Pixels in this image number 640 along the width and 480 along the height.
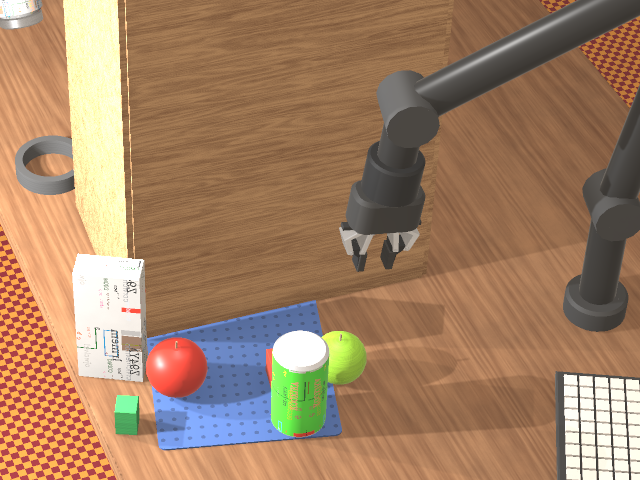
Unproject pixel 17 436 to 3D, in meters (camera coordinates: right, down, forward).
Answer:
(-0.523, 0.340, 3.462)

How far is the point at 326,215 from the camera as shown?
8.088ft

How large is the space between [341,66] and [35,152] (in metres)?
0.603

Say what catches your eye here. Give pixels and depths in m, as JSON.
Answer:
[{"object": "can", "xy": [299, 383], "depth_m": 2.318}, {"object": "box", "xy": [110, 317], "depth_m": 2.376}]

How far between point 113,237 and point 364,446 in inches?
15.87

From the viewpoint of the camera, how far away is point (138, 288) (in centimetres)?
233.8

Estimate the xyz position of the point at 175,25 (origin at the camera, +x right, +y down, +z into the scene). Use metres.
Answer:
(-0.158, -0.235, 2.188)

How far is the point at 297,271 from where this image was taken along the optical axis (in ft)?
8.246

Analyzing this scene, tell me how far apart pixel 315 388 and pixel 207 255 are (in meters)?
0.230

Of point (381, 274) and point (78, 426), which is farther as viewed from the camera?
point (78, 426)

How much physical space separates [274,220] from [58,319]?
0.311 meters

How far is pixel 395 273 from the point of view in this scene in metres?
2.580

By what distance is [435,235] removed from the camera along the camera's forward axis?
266.2cm

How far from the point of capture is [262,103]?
2.307 m

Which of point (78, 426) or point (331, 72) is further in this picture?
point (78, 426)

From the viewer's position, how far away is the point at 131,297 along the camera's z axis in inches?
92.50

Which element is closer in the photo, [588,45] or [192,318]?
[192,318]

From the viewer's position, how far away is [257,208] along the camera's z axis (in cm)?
241.6
